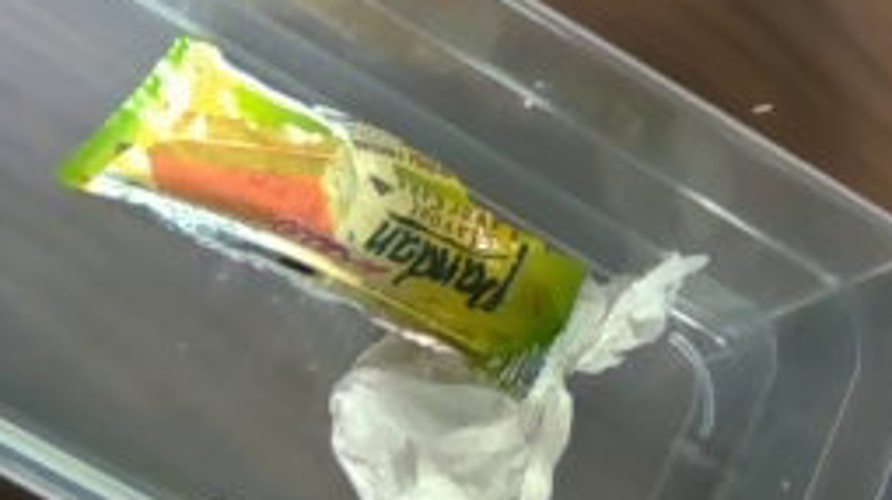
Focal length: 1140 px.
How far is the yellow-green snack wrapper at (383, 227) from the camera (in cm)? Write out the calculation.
Real span ≈ 13.4 cm
Edges: (122, 105), (568, 315)
Span in the image = √((568 − 122)² + (315 − 105)²) = 493 px
Depth = focal length × real span ÷ span in the image = 1140 × 13.4 ÷ 493 = 31.0 cm
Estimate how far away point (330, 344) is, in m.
0.313
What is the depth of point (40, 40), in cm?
31.7
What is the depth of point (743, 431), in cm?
32.9
